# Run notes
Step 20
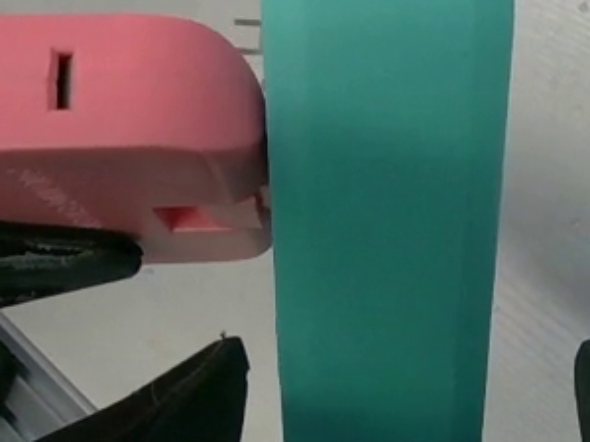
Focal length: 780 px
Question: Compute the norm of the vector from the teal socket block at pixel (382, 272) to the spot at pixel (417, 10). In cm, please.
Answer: 3.3 centimetres.

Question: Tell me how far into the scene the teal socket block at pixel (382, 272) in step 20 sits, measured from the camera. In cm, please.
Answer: 10.1 centimetres.

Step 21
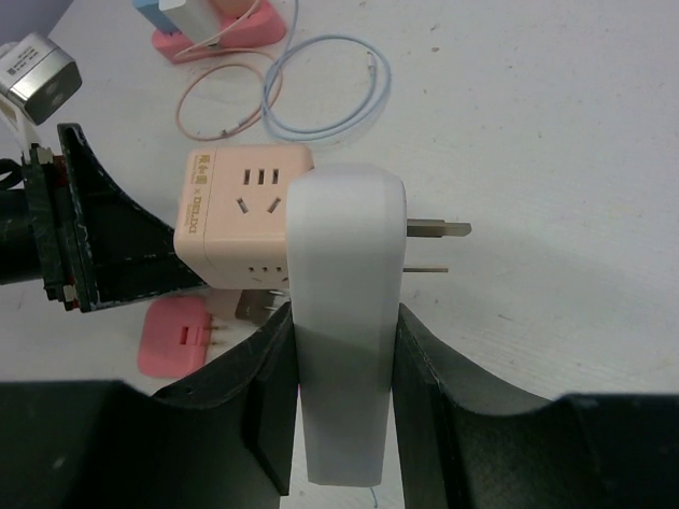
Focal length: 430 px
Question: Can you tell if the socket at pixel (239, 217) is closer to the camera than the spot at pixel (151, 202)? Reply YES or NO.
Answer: YES.

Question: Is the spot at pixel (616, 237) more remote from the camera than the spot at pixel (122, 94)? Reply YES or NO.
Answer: NO.

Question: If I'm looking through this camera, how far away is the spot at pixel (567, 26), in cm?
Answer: 35.1 centimetres.

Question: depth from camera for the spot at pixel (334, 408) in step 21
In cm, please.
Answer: 13.9 centimetres.

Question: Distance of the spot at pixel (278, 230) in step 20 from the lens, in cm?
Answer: 10.1 centimetres.

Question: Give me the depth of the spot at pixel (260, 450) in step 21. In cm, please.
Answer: 7.8 centimetres.

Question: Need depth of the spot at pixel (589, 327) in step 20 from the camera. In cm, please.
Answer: 27.4 centimetres.

